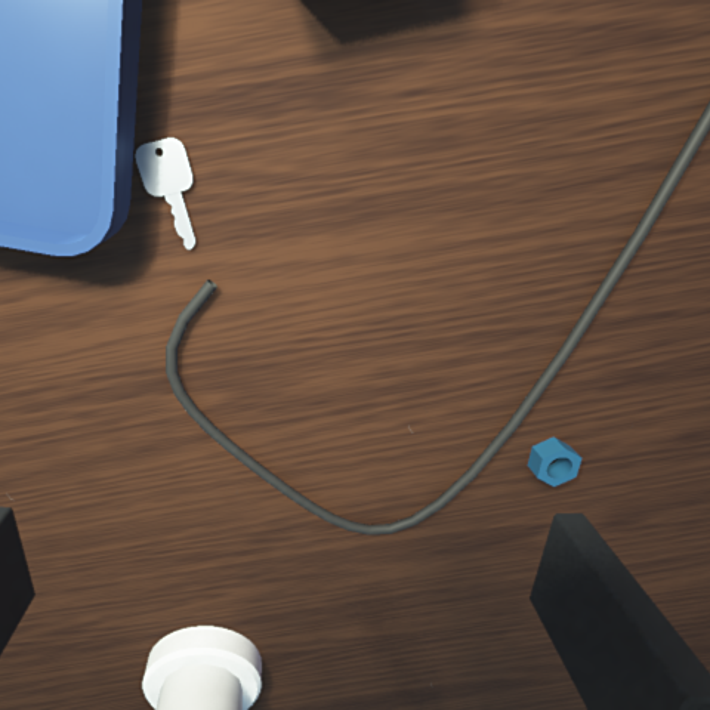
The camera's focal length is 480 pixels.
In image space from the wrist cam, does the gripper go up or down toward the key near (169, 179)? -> up
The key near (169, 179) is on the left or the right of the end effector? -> left
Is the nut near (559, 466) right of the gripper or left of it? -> right
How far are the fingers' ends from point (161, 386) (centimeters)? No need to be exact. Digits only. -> 20
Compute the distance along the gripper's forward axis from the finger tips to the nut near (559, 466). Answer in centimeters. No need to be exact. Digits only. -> 18
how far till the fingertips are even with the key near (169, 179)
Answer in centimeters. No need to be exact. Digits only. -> 17
